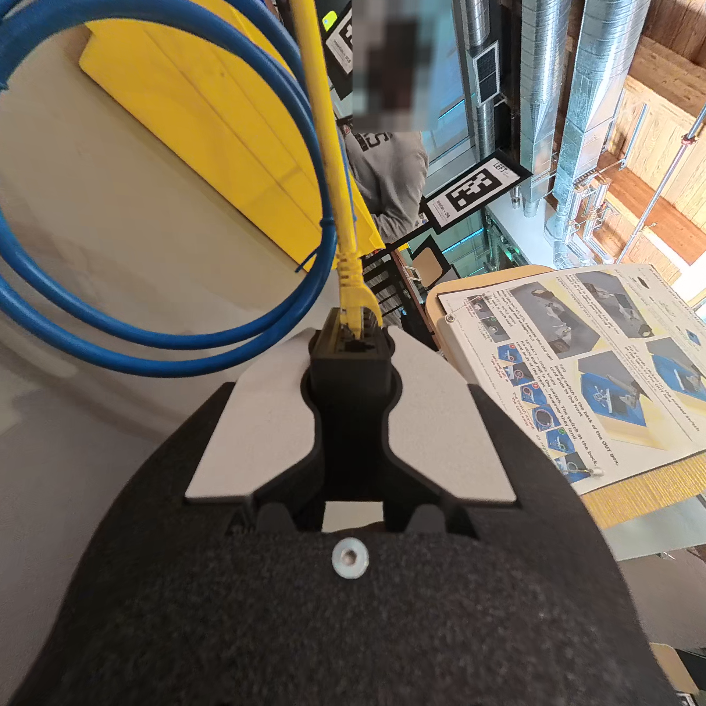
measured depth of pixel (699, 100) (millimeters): 2385
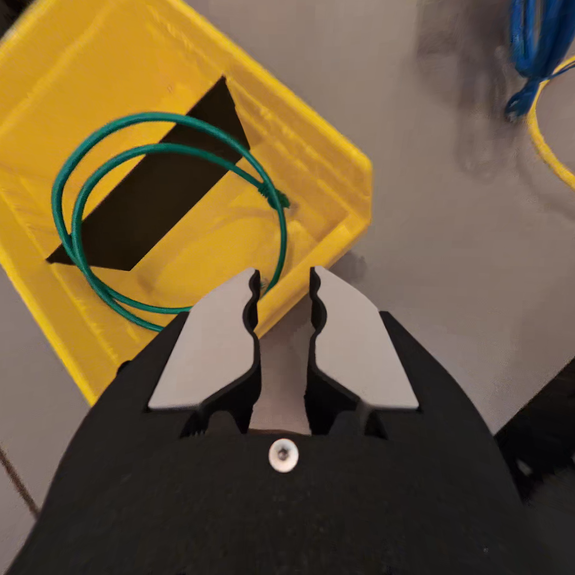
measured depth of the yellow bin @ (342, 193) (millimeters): 165
